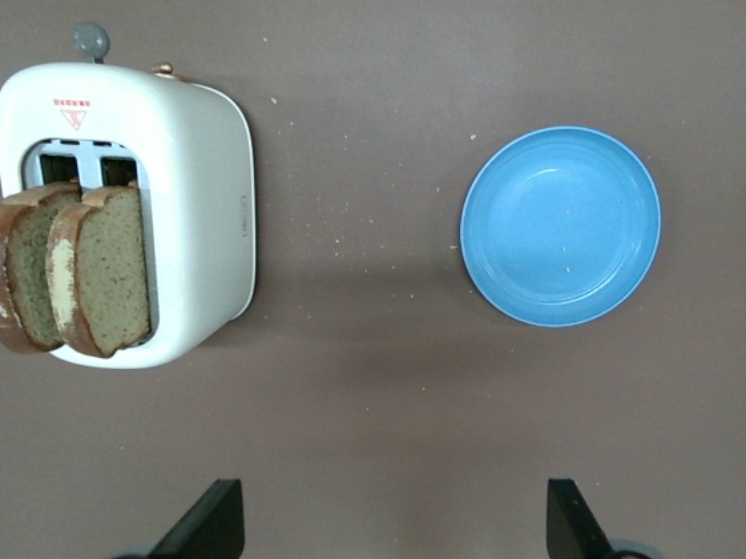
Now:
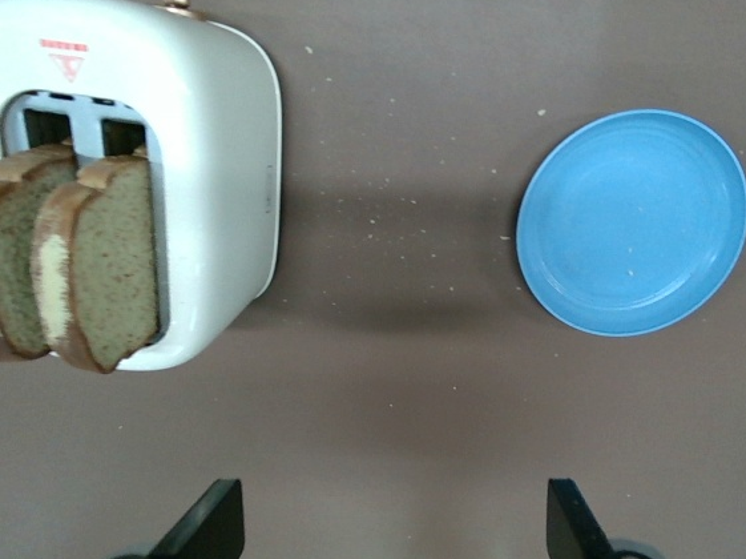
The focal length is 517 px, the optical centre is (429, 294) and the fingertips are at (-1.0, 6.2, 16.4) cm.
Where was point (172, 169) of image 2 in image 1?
[158, 195]
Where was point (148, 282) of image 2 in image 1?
[140, 288]
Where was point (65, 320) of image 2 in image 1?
[72, 307]
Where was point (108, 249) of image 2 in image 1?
[106, 254]
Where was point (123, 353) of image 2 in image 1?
[119, 344]
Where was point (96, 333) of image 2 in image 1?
[96, 321]
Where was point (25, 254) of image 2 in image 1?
[41, 263]
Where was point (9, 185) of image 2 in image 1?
[29, 208]
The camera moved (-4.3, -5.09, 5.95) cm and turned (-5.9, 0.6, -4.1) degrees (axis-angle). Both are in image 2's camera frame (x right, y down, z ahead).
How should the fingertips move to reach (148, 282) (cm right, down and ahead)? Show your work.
In image 1: (140, 288)
Lens distortion: small
Corrected for the turn = (140, 288) rotated by (5.9, -0.6, 4.1) degrees = (133, 213)
Parallax in y = 213 - 282 = -69 px
Pixels from centre = 213 - 294 = -81 px
Depth = (focal length * move down - pixels from centre * move ahead) / parallax = (517 * (-5.09) - (-81) * 5.95) / (-69) = (-2631.53 - (-481.95)) / (-69) = -2149.58 / (-69) = 31.2 cm
Right of the camera = (x - centre x) * depth / focal length = (148 - 429) * 31.2 / 517 = -17.0 cm
Down from the camera = (y - centre y) * depth / focal length = (282 - 294) * 31.2 / 517 = -0.7 cm
From the fingertips = (right, down, depth) - fingertips = (-17.0, -0.7, 31.2) - (-1.0, 6.2, 16.4) = (-16.0, -6.9, 14.8) cm
Would the fingertips close on that exact spot? no
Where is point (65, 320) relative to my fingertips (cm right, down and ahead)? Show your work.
In image 1: (72, 307)
Lens distortion: small
Corrected for the turn = (72, 307) rotated by (5.9, -0.6, 4.1) degrees = (64, 227)
Parallax in y = 227 - 320 = -93 px
Pixels from centre = 227 - 294 = -67 px
Depth = (focal length * move down - pixels from centre * move ahead) / parallax = (517 * (-5.09) - (-67) * 5.95) / (-93) = (-2631.53 - (-398.65)) / (-93) = -2232.88 / (-93) = 24.0 cm
Right of the camera ≈ -17.1 cm
Down from the camera ≈ 1.2 cm
From the fingertips = (right, down, depth) - fingertips = (-17.1, 1.2, 24.0) - (-1.0, 6.2, 16.4) = (-16.1, -5.0, 7.6) cm
Would the fingertips close on that exact spot? no
